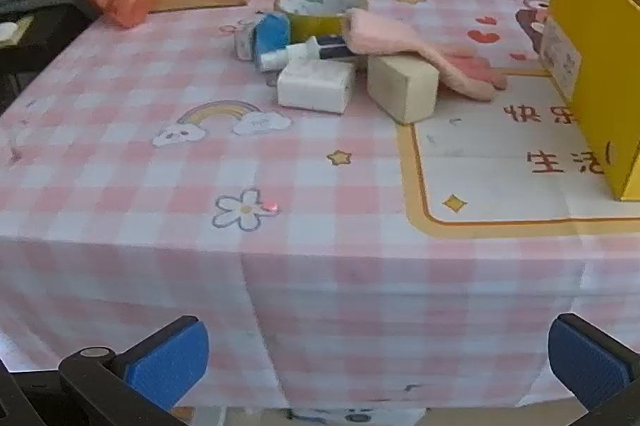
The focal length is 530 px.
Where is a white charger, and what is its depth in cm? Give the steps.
Position in the image: (316, 86)
Endpoints: (277, 81), (351, 89)
Span in pixels = sqrt((351 - 277)^2 + (89 - 81)^2) = 74 px
Physical span ≈ 5.6 cm
Depth = focal length * physical span / span in pixels = 530 * 5.6 / 74 = 40.1 cm
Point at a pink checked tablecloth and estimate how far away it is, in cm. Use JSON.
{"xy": [166, 185], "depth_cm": 32.4}
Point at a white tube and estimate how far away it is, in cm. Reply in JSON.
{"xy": [307, 51], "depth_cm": 42.2}
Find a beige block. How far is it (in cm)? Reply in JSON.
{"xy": [402, 86], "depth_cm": 36.9}
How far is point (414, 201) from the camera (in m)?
0.32
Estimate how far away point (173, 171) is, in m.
0.34
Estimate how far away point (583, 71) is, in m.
0.39
